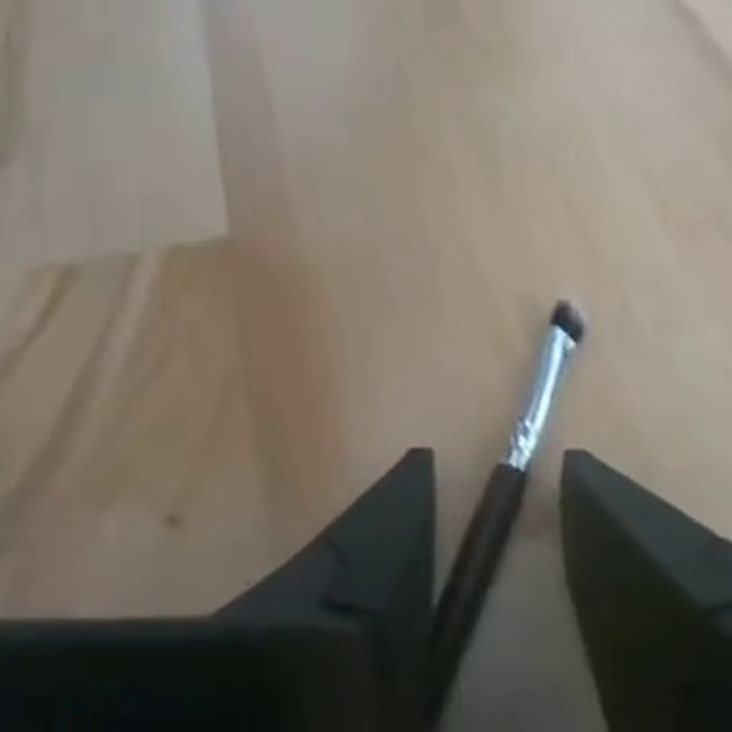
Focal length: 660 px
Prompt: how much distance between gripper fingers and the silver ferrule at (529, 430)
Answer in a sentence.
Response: The silver ferrule at (529, 430) is located 1.0 cm from the end effector's fingertips.

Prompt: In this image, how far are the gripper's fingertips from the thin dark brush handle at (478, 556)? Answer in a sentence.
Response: Measured at the fingertips, my distance to the thin dark brush handle at (478, 556) is 1.7 cm.

